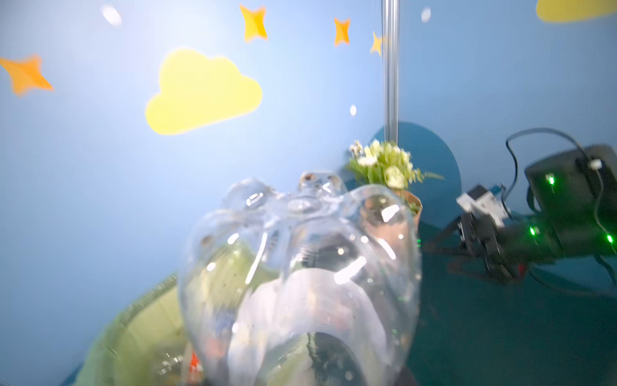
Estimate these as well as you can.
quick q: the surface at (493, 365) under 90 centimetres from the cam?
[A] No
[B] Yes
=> [B]
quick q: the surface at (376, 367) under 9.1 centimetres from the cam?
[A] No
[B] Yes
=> [B]
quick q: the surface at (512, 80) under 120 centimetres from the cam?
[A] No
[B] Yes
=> [B]
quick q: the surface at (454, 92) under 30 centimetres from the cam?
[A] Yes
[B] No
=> [B]
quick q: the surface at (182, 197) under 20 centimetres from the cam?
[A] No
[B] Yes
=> [A]
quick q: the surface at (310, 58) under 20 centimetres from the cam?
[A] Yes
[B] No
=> [B]
